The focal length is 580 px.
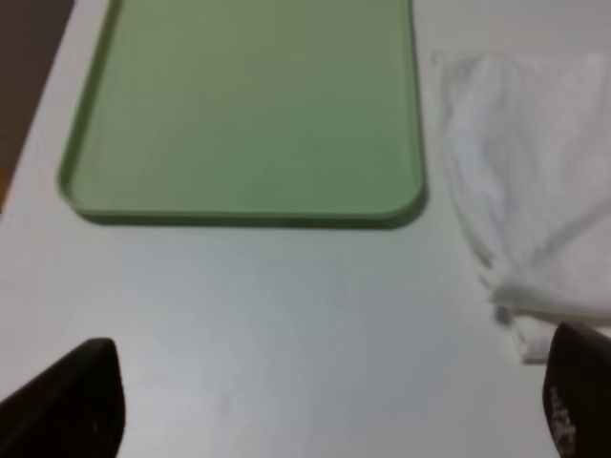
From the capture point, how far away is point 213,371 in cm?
33.9

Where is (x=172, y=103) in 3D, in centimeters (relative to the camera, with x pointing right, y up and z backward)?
(-10.7, 9.9, -44.2)

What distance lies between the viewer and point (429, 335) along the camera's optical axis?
0.347 m

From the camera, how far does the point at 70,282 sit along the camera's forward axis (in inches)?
14.57

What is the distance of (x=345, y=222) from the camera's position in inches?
15.24

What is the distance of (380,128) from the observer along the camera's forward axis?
0.422m

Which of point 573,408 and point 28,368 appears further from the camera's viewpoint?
point 28,368

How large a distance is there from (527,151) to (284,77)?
0.188 meters

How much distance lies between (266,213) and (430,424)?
164mm

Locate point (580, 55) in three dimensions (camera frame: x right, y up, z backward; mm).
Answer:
(204, 135, -445)

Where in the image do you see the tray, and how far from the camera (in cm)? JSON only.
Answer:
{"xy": [248, 106], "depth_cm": 43.8}

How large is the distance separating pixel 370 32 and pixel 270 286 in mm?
235

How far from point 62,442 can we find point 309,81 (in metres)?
0.384

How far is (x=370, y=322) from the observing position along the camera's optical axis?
0.351 m

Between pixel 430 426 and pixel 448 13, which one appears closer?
pixel 430 426

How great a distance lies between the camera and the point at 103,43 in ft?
1.562

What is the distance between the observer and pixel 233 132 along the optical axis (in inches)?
16.78

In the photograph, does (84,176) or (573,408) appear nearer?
(573,408)
